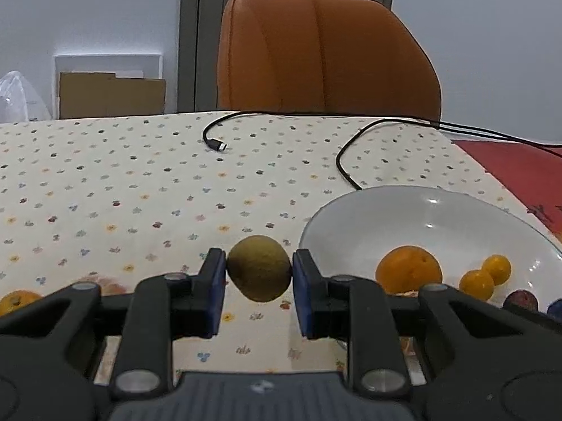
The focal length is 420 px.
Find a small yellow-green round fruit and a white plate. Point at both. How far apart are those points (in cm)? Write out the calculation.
Small yellow-green round fruit: pixel (258, 260), depth: about 14.2 cm
White plate: pixel (351, 232), depth: about 28.9 cm
Offset in the image plane: about 6.7 cm
Depth offset = 28.9 - 14.2 = 14.7 cm
Straight-line distance = sqrt(offset in the image plane^2 + depth offset^2) = sqrt(6.7^2 + 14.7^2) = 16.2 cm
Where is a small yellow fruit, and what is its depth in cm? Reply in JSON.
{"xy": [495, 265], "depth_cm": 26.1}
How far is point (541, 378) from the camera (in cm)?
5.1
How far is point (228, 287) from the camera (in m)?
0.264
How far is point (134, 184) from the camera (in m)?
0.367
